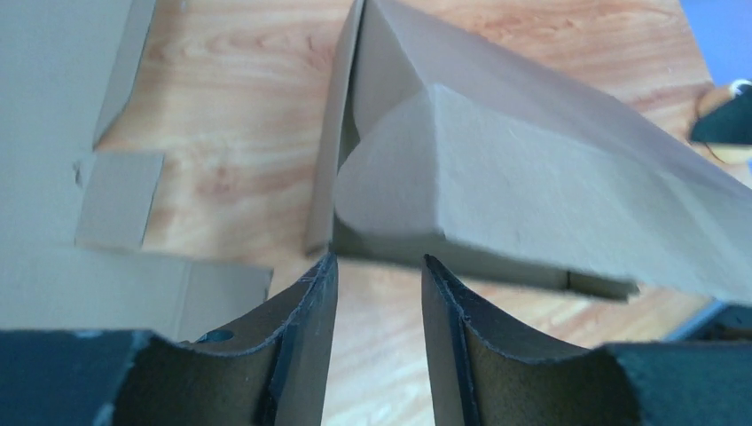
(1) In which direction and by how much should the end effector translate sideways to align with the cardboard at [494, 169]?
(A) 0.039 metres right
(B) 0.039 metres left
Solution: (A) 0.039 metres right
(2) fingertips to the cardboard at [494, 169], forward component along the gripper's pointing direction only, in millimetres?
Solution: 14 millimetres.
